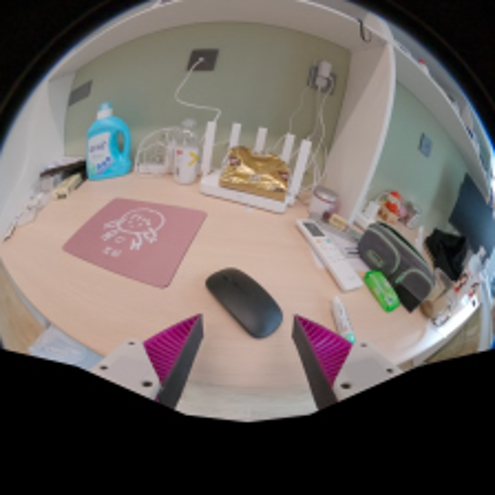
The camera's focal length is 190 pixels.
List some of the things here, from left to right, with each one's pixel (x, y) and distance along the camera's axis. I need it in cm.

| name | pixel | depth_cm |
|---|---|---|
| blue detergent bottle | [104, 160] | 44.8 |
| pink mouse pad | [146, 241] | 30.2 |
| clear plastic bottle | [186, 144] | 43.1 |
| white wifi router | [211, 184] | 44.8 |
| black computer mouse | [255, 310] | 21.6 |
| gold foil package | [264, 175] | 41.7 |
| white remote control | [323, 246] | 34.6 |
| glass jar | [323, 206] | 44.8 |
| white tube | [341, 317] | 23.4 |
| green packet | [376, 283] | 29.2 |
| gray pencil case | [383, 248] | 30.5 |

